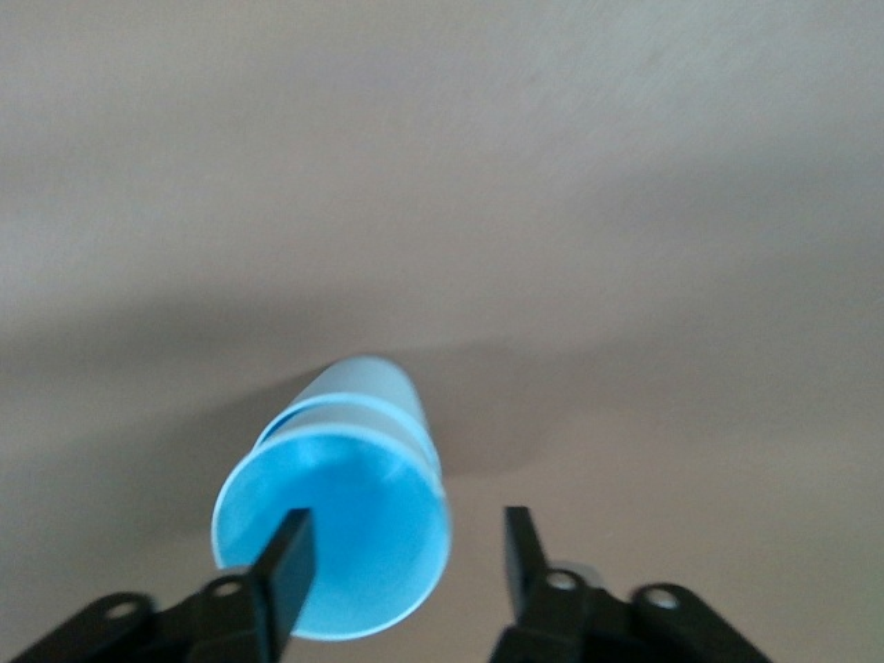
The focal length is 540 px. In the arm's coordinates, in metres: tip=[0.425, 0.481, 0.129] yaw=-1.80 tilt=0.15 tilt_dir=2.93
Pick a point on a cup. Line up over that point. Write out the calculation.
Cup: pixel (347, 484)
Going straight down, the gripper lands at: (420, 409)
Error right in the image ≈ -0.031 m
Error up in the image ≈ -0.024 m
Image right, in the arm's axes = (cos(yaw), sin(yaw)) = (cos(-1.80), sin(-1.80)) = (-0.227, -0.974)
Image up, in the arm's axes = (-sin(yaw), cos(yaw)) = (0.974, -0.227)
Move = error right * image right + error up * image up = -0.031 * (-0.227, -0.974) + (-0.024) * (0.974, -0.227) = (-0.016, 0.036) m
Goal = tip + move = (0.425, 0.481) + (-0.016, 0.036) = (0.409, 0.517) m
Distance to move = sqrt((-0.016)^2 + 0.036^2) = 0.039 m
Lined up before the move (within 0.02 m)? 0.039 >= 0.02, so no
